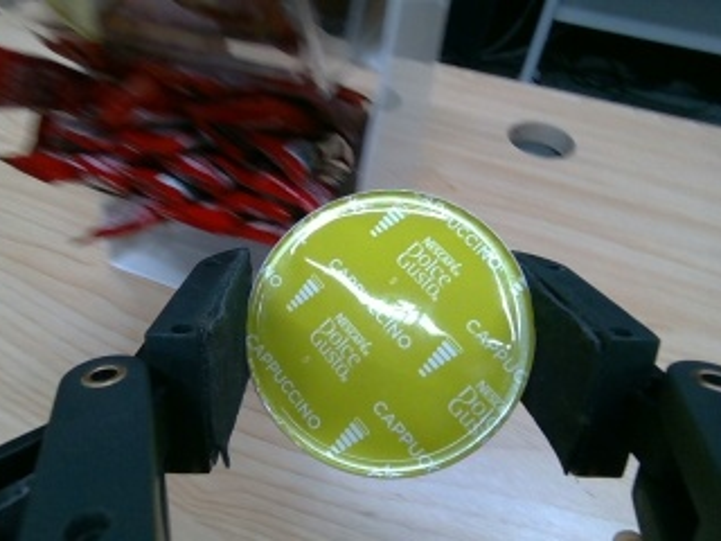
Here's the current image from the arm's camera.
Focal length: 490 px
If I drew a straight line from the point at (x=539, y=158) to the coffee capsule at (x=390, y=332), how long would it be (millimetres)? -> From the point at (x=539, y=158) to the coffee capsule at (x=390, y=332) it is 319 mm.
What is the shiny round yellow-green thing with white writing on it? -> A coffee capsule
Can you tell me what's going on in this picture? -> A black gripper holds a round, yellow-green coffee capsule above a light wooden desk, with a clear container of red packets behind it.
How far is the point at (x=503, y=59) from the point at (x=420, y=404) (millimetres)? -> From the point at (x=503, y=59) to the point at (x=420, y=404) it is 2001 mm.
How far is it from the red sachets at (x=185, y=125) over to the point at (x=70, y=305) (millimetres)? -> Measured point to point, the red sachets at (x=185, y=125) and the point at (x=70, y=305) are 136 mm apart.
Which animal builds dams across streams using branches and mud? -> The beaver
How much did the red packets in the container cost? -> The photo can't tell me their price.
